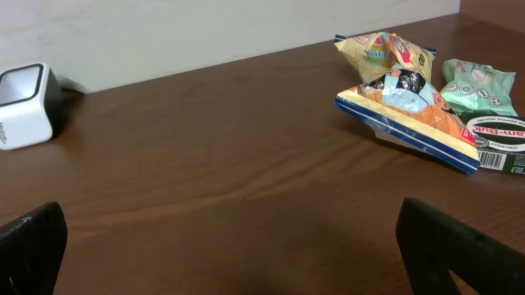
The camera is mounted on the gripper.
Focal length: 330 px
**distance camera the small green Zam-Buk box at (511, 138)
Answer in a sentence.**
The depth of the small green Zam-Buk box is 29.6 cm.

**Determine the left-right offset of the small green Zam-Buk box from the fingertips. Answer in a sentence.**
The horizontal offset in the image from the tool tip to the small green Zam-Buk box is 26.1 cm right.

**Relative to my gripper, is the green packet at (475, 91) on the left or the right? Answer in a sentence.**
The lateral correction needed for the green packet at (475, 91) is to the right.

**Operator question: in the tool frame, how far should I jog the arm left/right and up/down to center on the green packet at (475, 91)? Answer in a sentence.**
The sideways and vertical offset from the gripper's axis to the green packet at (475, 91) is 27.5 cm right and 5.5 cm down.

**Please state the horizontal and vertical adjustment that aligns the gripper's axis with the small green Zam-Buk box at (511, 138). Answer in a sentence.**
The in-plane displacement from the gripper axis to the small green Zam-Buk box at (511, 138) amounts to 26.1 cm right and 7.3 cm down.

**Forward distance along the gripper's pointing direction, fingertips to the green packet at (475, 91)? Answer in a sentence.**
Only counting the approach direction, the green packet at (475, 91) is forward of the fingertip plane by 26.7 cm.

